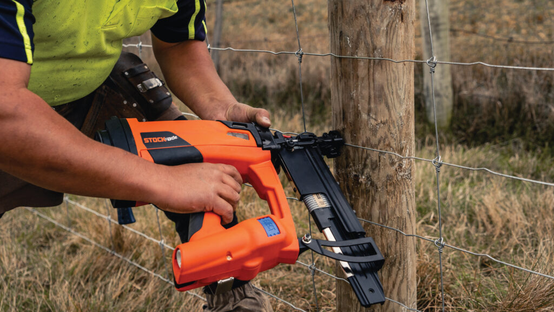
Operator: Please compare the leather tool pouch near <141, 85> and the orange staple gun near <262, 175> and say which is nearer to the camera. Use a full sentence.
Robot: When the leather tool pouch near <141, 85> and the orange staple gun near <262, 175> are compared by distance to the camera, the closer is the orange staple gun.
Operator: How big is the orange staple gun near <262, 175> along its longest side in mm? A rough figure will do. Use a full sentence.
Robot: The real-world length of the orange staple gun near <262, 175> comes to approximately 397 millimetres.
